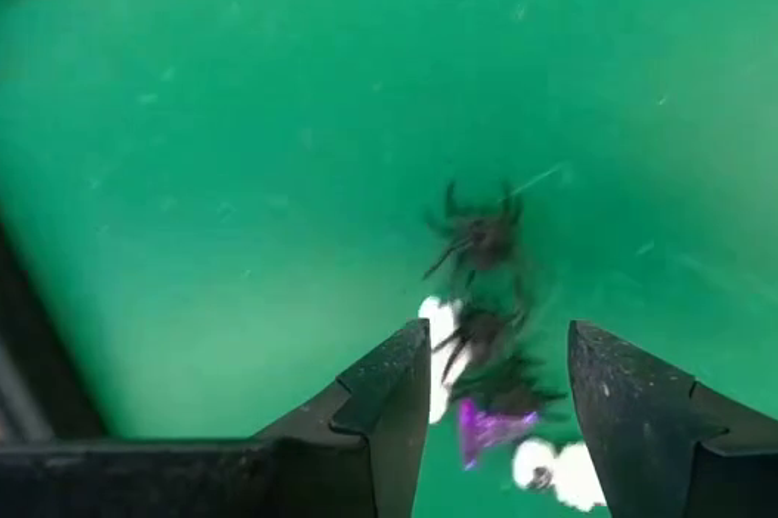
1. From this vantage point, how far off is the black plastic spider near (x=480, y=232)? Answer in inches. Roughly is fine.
5
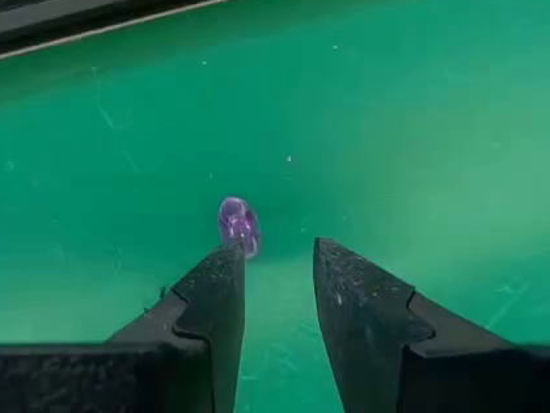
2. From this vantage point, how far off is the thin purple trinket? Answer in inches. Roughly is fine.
6
